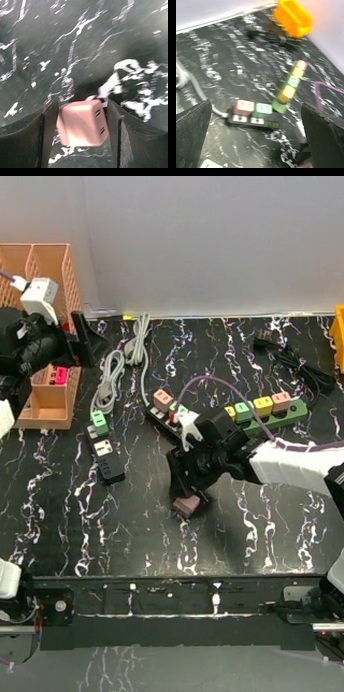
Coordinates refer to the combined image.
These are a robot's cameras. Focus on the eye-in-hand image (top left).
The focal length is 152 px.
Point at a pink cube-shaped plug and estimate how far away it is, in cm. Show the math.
Location: (82, 123)
Endpoints: (81, 101), (83, 146)
Span in the image = √((83 − 81)² + (146 − 101)²) = 45 px
Real span ≈ 4.4 cm
Depth = focal length × real span / span in the image = 152 × 4.4 / 45 = 14.9 cm
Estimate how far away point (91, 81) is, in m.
0.157
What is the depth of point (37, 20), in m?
0.171
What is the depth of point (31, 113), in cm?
21.5
